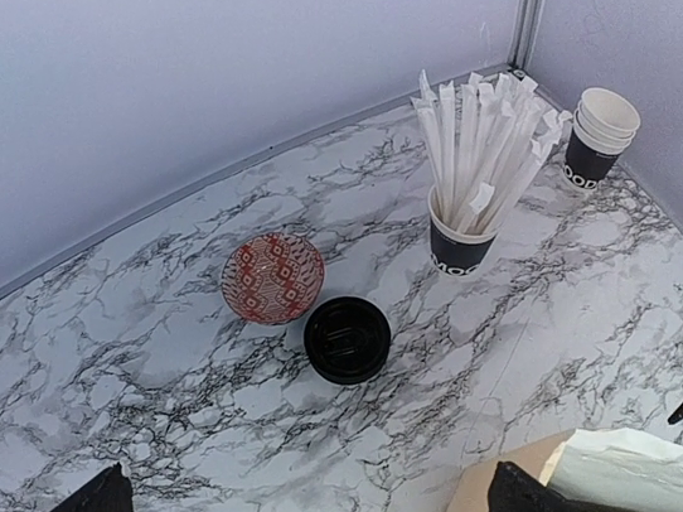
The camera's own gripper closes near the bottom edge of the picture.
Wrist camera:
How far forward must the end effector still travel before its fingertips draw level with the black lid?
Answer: 322 mm or so.
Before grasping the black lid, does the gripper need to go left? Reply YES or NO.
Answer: NO
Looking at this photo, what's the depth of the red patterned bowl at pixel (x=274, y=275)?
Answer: 526 mm from the camera.
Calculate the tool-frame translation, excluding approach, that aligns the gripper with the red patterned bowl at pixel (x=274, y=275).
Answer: It's 41 mm left and 133 mm down.
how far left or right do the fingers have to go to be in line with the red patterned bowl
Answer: Maybe 41 mm left.
